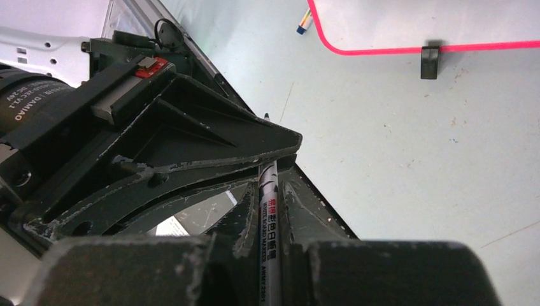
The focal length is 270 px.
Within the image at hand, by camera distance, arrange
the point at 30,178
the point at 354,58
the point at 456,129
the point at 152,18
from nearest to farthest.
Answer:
the point at 30,178, the point at 456,129, the point at 354,58, the point at 152,18

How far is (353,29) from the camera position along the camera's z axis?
9.79 inches

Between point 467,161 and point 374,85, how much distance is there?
0.112m

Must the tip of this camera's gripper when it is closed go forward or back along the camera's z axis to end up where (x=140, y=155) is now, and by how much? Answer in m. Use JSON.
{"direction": "back", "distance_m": 0.019}

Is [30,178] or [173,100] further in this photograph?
[173,100]

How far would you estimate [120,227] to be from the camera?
0.399 ft

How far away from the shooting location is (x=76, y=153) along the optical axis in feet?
0.361

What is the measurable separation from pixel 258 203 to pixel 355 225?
248 millimetres

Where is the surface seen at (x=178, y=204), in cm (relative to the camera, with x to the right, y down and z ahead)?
(-4.8, 2.6, 14.1)

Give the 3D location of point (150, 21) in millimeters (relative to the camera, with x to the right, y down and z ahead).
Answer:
(-227, -246, 506)

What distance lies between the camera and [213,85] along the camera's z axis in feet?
1.399

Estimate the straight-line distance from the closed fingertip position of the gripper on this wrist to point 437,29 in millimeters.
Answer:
186

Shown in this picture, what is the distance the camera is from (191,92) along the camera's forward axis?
157mm

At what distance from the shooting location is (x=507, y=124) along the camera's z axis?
22.4 centimetres

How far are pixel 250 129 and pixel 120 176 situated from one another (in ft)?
0.231

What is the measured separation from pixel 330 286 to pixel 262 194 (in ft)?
0.288

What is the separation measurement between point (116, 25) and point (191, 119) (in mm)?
597

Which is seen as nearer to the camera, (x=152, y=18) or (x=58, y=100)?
(x=58, y=100)

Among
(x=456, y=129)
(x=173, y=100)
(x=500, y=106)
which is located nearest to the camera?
(x=173, y=100)

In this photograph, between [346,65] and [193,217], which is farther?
[193,217]

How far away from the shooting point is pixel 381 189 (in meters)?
0.296

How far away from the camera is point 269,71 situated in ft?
1.194

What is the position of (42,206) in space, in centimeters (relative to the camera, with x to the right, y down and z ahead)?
(-7.9, 1.8, 9.3)

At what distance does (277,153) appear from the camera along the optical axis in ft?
0.492

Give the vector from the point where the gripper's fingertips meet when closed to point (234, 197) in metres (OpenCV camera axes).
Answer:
(-0.060, 0.052, 0.284)

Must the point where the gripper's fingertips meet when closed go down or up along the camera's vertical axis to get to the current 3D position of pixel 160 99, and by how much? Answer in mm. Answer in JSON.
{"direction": "up", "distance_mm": 45}

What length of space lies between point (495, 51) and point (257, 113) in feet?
0.863
